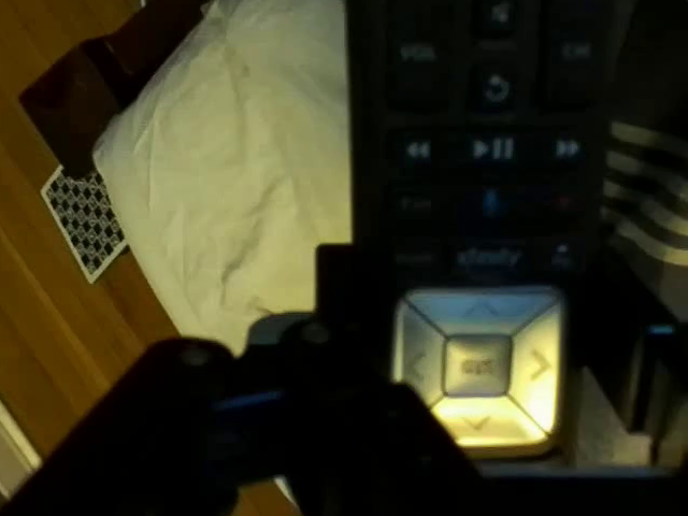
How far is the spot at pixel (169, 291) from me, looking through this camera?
approximately 53.2 centimetres
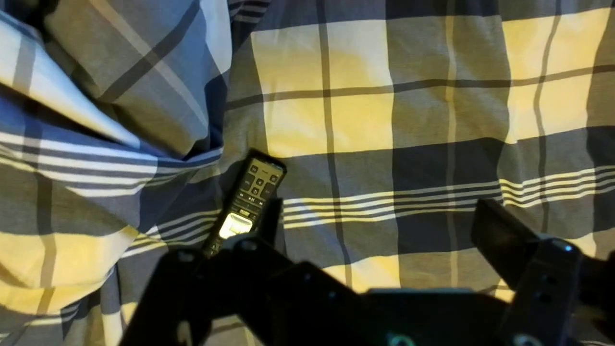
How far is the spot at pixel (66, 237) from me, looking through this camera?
approximately 28.4 centimetres
